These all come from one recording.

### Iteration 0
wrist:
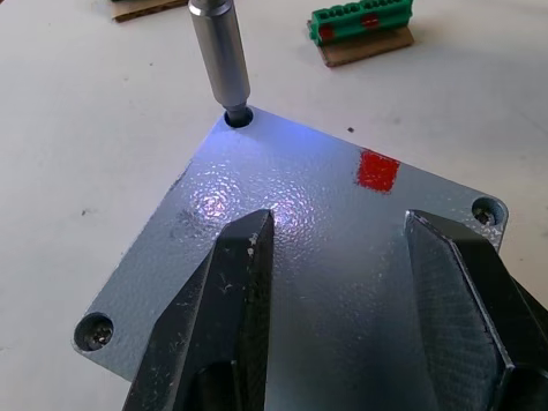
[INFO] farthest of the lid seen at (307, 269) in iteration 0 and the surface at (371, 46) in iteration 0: The surface at (371, 46) in iteration 0.
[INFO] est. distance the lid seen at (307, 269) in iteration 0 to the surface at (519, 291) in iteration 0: 5 centimetres.

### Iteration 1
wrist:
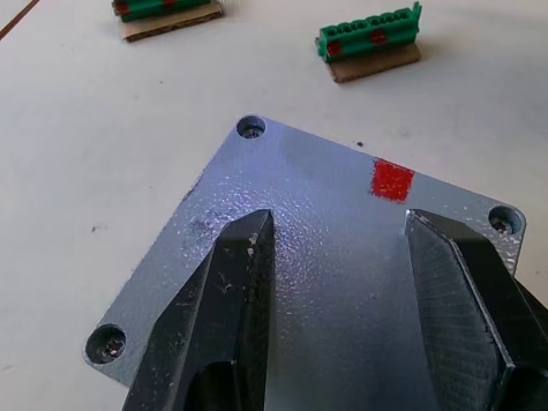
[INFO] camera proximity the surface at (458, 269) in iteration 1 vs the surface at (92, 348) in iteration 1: The surface at (458, 269) in iteration 1.
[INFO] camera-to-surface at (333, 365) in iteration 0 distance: 9 centimetres.
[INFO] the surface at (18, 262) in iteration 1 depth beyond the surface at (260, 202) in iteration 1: 5 centimetres.
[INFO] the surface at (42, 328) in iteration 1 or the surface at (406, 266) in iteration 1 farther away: The surface at (42, 328) in iteration 1.
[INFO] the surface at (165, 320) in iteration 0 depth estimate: 7 centimetres.
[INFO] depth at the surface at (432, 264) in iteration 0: 8 centimetres.
